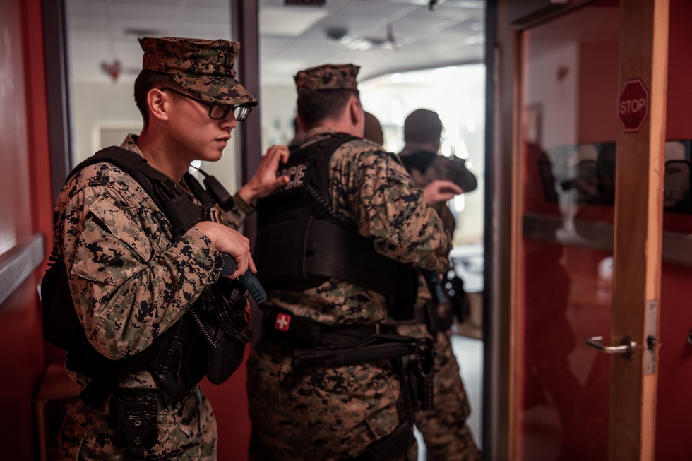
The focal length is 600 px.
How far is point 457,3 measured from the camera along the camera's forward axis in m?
2.50

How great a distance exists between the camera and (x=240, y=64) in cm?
223

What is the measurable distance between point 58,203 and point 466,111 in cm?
643

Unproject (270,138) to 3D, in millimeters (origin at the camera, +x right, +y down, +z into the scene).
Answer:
(-584, -706, 4641)

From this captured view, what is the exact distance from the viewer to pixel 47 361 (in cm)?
231

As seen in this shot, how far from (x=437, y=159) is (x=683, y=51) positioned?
97 centimetres

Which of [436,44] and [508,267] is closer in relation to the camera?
[508,267]

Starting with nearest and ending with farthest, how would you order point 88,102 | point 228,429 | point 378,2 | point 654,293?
point 654,293 → point 228,429 → point 88,102 → point 378,2

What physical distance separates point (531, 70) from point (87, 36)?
492 cm

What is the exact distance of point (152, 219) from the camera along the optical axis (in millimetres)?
1186

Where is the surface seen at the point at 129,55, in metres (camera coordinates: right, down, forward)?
(-2.45, -1.98, 6.81)

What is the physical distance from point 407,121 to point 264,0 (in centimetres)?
270

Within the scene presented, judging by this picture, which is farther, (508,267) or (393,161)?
(508,267)

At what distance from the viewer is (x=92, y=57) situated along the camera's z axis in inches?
268

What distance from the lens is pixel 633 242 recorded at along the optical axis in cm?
147

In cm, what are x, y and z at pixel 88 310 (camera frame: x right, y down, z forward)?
(-46, 14, 108)

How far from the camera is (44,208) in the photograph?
2.18 meters

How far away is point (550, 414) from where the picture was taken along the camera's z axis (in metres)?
2.36

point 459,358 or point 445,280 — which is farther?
point 459,358

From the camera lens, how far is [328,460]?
1.81 m

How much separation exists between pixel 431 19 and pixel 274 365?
421 centimetres

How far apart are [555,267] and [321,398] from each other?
3.66 feet

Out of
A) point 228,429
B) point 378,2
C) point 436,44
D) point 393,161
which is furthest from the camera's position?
point 436,44
